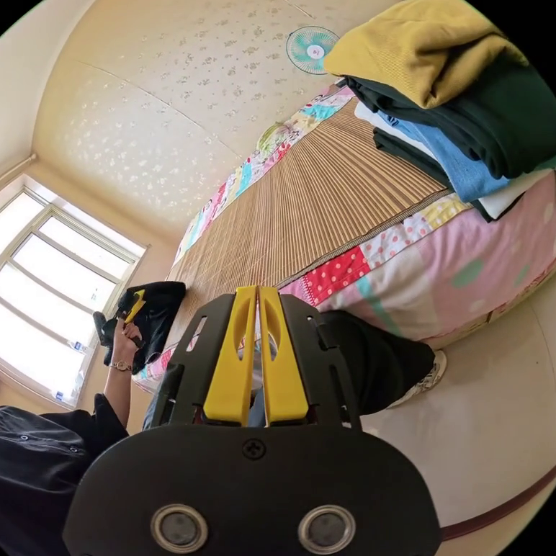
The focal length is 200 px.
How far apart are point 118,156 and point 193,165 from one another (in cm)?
84.6

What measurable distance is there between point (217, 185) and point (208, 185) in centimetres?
8.7

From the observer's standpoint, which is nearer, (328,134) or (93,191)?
(328,134)

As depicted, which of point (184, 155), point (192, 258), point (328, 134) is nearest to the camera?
point (328, 134)

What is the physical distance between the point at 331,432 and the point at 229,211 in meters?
1.140

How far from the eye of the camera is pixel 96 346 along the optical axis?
1.194m

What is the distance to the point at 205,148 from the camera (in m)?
1.529

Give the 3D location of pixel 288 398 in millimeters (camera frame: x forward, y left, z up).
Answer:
(61, -5, -41)

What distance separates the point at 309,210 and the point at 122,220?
7.709ft

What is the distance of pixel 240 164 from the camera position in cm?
166.1

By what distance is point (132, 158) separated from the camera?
4.874 feet

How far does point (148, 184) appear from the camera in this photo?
1704 millimetres

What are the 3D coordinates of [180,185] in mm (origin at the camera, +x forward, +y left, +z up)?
(1764, 943, 947)

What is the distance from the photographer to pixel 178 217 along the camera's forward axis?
6.618 feet

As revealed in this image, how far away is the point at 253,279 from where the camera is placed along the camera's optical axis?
50.0cm

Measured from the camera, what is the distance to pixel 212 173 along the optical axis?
171.0cm

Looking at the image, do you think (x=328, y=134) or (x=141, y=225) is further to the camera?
(x=141, y=225)

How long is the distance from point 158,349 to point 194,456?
92.2 centimetres

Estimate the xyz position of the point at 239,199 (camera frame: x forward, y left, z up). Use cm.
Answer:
(105.7, 20.2, 43.5)

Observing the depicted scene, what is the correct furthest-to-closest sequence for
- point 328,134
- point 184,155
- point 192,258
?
1. point 184,155
2. point 192,258
3. point 328,134

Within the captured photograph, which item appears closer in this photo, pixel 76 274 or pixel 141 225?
pixel 76 274

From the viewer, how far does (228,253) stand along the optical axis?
72.9 cm

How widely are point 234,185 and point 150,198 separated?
3.793 feet
